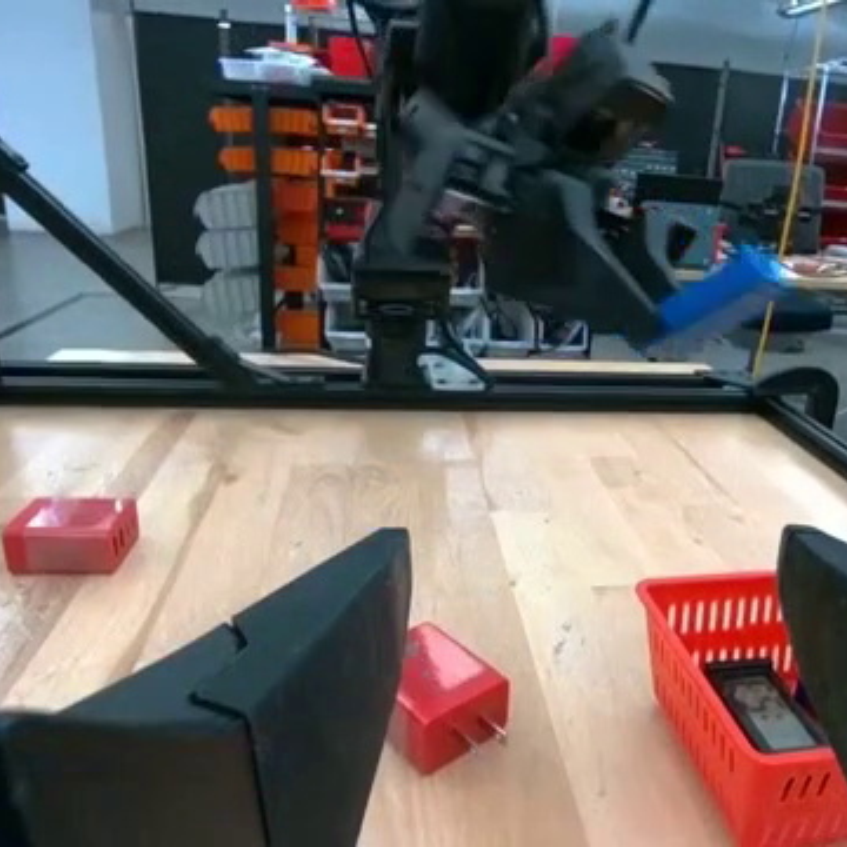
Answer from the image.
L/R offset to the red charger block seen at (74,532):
10.2 inches left
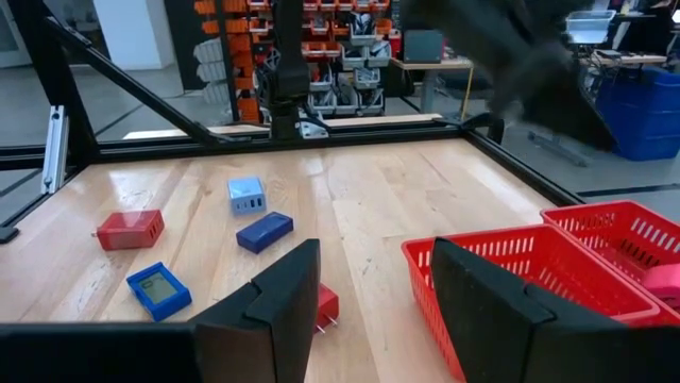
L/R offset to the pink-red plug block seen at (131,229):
9.9 inches left
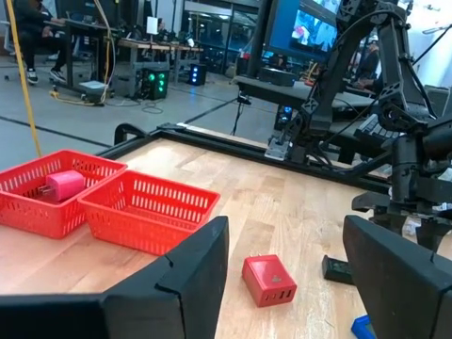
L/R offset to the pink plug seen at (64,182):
11.4 inches left
